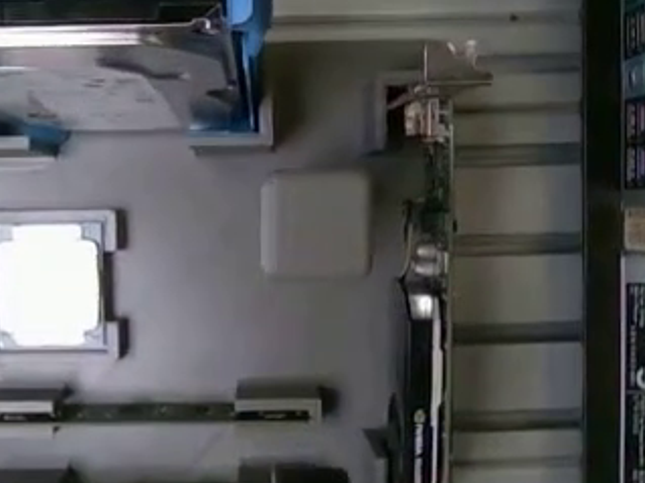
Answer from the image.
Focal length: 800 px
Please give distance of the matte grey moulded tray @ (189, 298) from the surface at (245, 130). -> 78 millimetres
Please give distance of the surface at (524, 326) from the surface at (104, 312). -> 186 millimetres
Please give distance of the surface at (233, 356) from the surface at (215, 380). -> 13 millimetres
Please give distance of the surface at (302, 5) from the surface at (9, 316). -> 184 millimetres
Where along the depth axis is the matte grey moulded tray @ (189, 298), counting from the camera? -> 341 millimetres
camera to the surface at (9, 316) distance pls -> 323 millimetres
